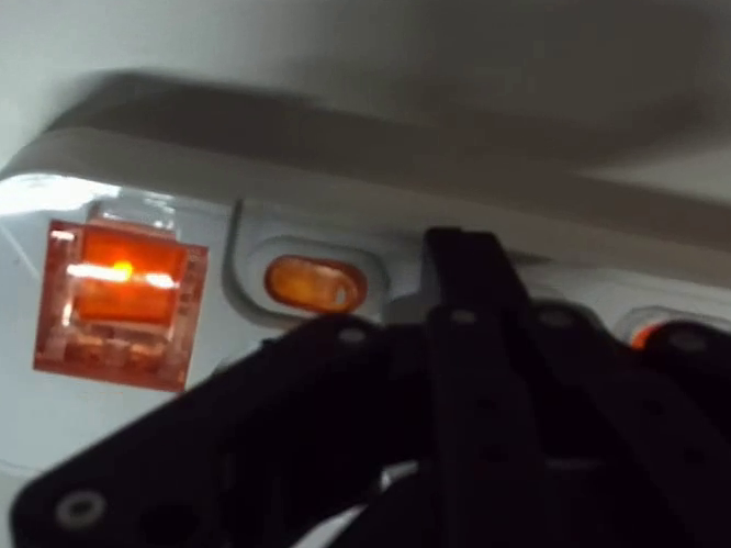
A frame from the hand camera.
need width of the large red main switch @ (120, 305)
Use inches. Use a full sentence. From the image, the width of the large red main switch @ (120, 305) is estimated at 1.3 in.
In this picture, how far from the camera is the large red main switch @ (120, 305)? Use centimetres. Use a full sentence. The z-distance from the camera to the large red main switch @ (120, 305) is 17.2 cm.
